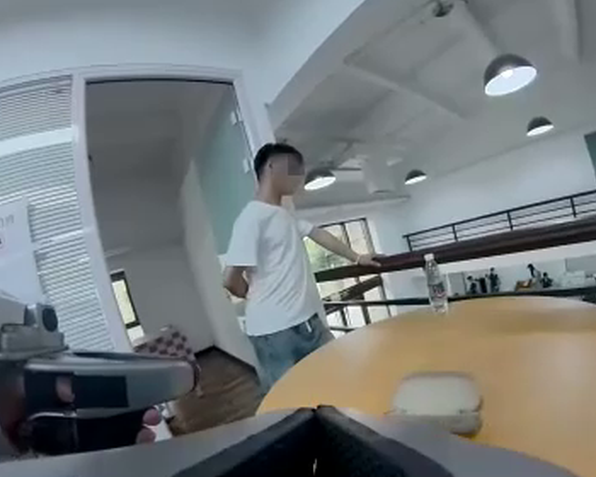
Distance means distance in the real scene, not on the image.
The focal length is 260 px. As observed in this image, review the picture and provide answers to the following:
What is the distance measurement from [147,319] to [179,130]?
2.784 m

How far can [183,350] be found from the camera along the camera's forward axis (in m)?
2.380

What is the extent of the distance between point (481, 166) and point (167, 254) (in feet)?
21.929

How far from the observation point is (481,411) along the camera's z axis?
315mm

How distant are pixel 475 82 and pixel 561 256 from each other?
3.484 metres

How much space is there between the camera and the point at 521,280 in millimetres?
3885

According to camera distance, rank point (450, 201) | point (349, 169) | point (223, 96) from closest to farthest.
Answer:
1. point (223, 96)
2. point (349, 169)
3. point (450, 201)

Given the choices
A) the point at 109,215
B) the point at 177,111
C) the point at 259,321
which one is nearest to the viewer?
the point at 259,321

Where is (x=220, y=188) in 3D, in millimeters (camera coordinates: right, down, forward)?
(-581, -384, 1932)

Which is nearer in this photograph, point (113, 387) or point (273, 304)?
point (113, 387)

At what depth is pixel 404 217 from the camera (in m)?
6.994

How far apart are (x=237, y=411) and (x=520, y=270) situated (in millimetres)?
5295

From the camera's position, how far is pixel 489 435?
0.846 ft

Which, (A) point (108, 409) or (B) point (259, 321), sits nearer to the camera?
(A) point (108, 409)

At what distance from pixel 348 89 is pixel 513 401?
4379mm

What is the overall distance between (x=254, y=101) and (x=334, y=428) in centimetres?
184.5

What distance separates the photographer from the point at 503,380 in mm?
364

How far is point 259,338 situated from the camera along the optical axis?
109.6cm

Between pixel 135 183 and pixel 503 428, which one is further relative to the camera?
pixel 135 183

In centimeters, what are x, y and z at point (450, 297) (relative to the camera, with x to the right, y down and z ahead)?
(66.9, 24.3, 99.3)

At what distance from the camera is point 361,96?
4.069 m

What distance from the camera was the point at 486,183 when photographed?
5085 millimetres

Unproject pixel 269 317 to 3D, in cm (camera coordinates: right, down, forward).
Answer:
(-12.8, 34.7, 109.7)
